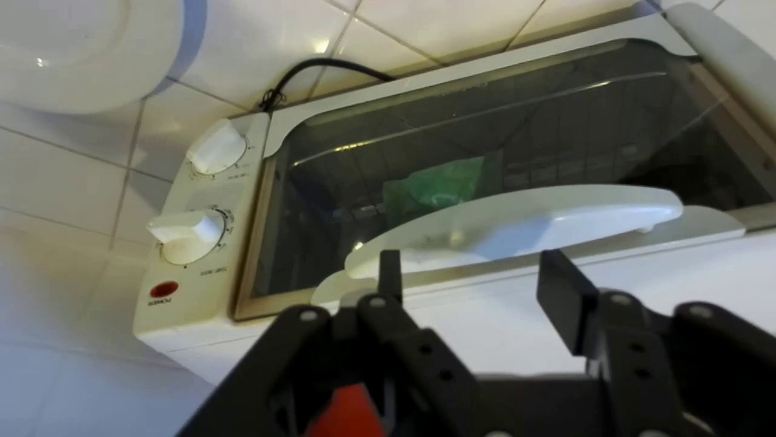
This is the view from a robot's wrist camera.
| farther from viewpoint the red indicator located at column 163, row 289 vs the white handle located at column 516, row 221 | red indicator |
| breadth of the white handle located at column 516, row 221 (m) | 0.028 |
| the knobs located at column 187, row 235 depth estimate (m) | 0.249 |
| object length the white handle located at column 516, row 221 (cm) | 14.3 |
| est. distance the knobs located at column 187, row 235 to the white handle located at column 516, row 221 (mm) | 178 |
